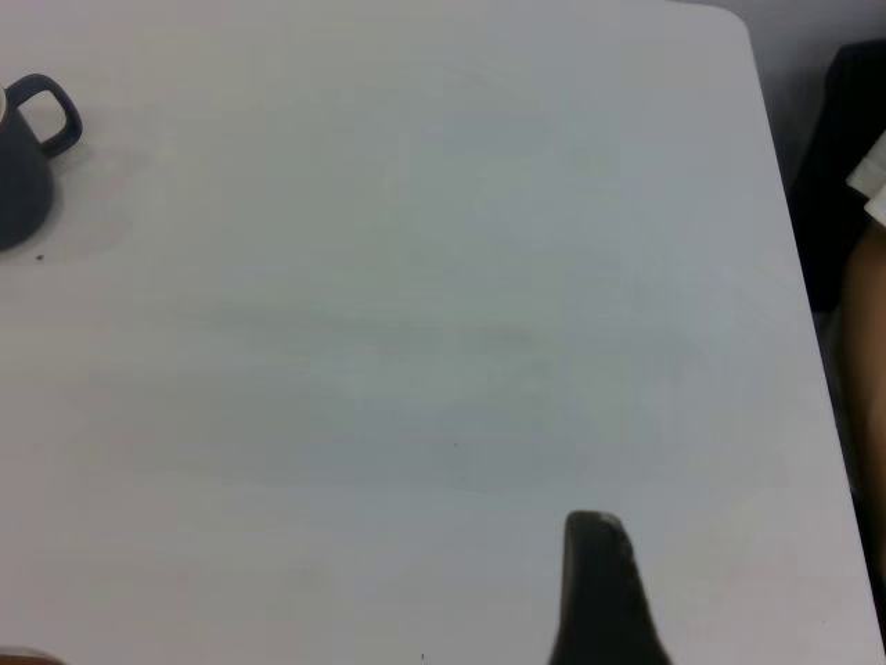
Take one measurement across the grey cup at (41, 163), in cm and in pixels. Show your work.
Physical size ≈ 9.6 cm
Endpoints: (41, 75), (41, 226)
Apparent size = 226 - 75 = 151 px
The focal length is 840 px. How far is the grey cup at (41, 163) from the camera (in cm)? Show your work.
Distance from the camera = focal length * physical size / apparent size = 840 * 9.6 / 151 = 53.4 cm
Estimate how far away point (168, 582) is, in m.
0.450
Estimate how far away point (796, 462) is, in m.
0.509
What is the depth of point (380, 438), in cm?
49.9
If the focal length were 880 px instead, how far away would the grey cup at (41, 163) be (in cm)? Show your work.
Distance from the camera = focal length * physical size / apparent size = 880 * 9.6 / 151 = 55.9 cm
